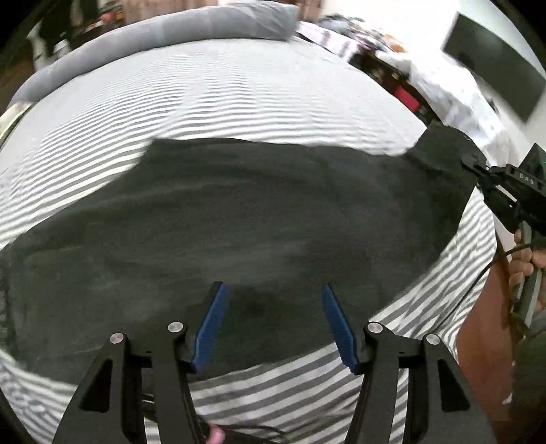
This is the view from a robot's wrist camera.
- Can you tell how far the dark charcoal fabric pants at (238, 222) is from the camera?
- 7.9 inches.
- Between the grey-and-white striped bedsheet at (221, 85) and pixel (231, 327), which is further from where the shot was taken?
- The grey-and-white striped bedsheet at (221, 85).
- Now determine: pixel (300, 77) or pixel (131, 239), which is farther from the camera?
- Pixel (300, 77).
